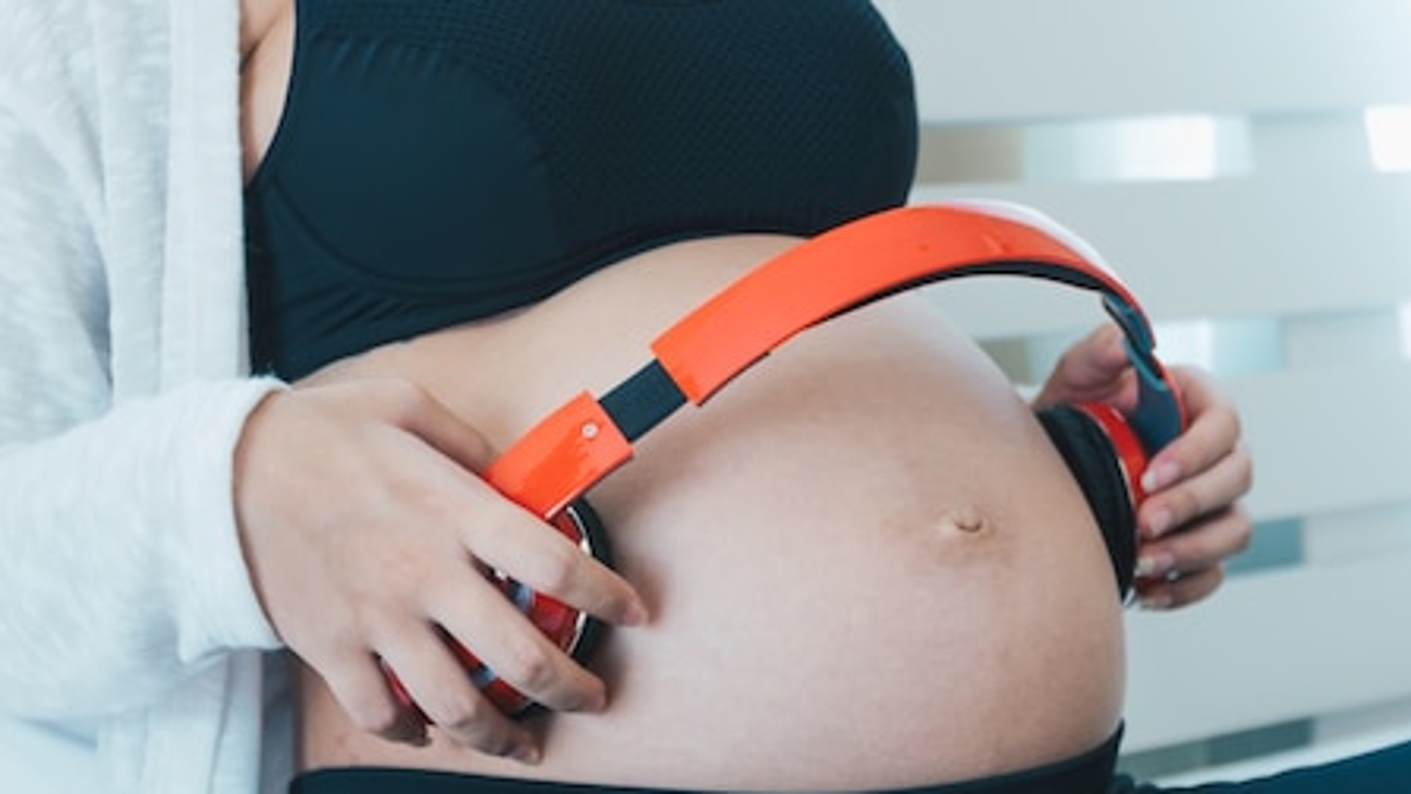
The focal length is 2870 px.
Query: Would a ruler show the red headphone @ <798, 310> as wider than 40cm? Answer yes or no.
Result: No.
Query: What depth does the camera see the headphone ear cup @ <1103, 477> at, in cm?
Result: 110.7
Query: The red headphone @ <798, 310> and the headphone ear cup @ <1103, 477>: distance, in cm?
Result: 22.7
